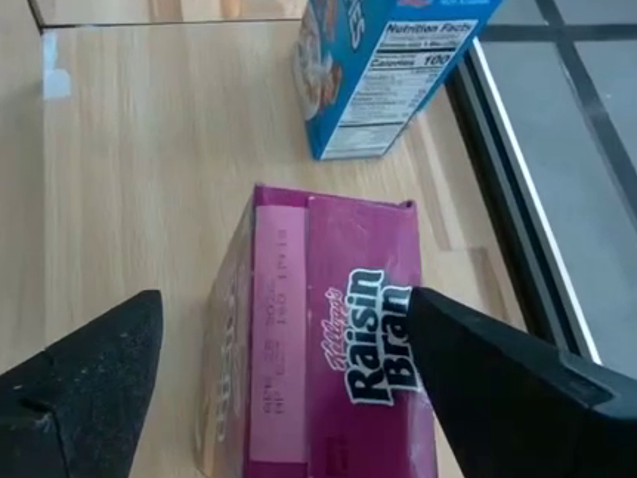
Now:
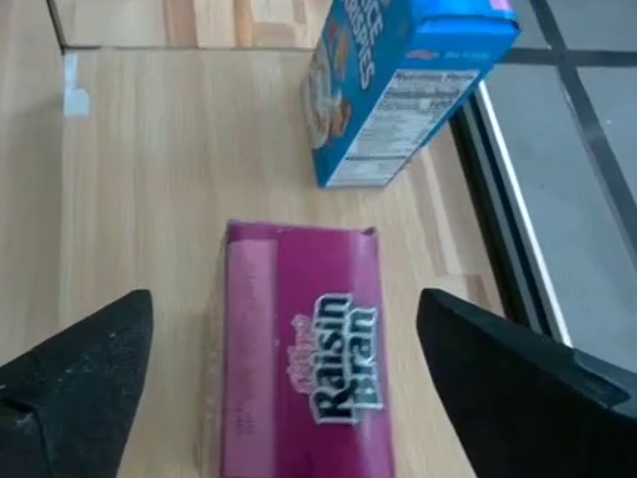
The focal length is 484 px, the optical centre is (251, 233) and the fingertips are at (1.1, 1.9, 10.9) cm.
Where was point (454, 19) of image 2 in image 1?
out of view
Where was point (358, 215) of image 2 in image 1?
[356, 188]
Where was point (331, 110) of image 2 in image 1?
[322, 76]
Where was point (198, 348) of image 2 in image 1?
[197, 336]
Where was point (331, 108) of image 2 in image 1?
[322, 74]
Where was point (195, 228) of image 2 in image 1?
[187, 210]
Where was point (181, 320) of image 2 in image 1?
[176, 306]
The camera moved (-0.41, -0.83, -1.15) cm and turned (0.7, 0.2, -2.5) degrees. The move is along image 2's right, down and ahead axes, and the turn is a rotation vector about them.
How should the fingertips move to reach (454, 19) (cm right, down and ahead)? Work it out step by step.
In image 1: out of view, so can't triangulate
Depth ≈ 16.6 cm
Right of the camera = (x − centre x) × depth / focal length = (454 − 251) × 16.6 / 484 = 7.0 cm
Down from the camera = (y − centre y) × depth / focal length = (19 − 233) × 16.6 / 484 = -7.3 cm
From the fingertips = (right, down, depth) − fingertips = (7.0, -7.3, 16.6) − (1.1, 1.9, 10.9) = (5.9, -9.2, 5.7) cm
Is that point where the fingertips would close? no
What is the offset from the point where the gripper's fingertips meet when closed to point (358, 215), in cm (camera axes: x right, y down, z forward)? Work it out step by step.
In image 1: (356, 188)
Lens distortion: small
With the camera's turn undone = (356, 188) rotated by (-0.7, -0.2, 2.5) degrees = (356, 199)
Disparity in y = 199 − 215 = -16 px
Pixels from centre = 199 − 233 = -34 px
Depth = (focal length × move down − pixels from centre × move ahead) / disparity = (484 × (-0.83) − (-34) × (-1.15)) / (-16) = (-401.72 − 39.1) / (-16) = -440.82 / (-16) = 27.6 cm
Right of the camera = (x − centre x) × depth / focal length = (358 − 251) × 27.6 / 484 = 6.1 cm
Down from the camera = (y − centre y) × depth / focal length = (215 − 233) × 27.6 / 484 = -1.0 cm
From the fingertips = (right, down, depth) − fingertips = (6.1, -1.0, 27.6) − (1.1, 1.9, 10.9) = (5.0, -2.9, 16.7) cm
Is that point where the fingertips would close? no
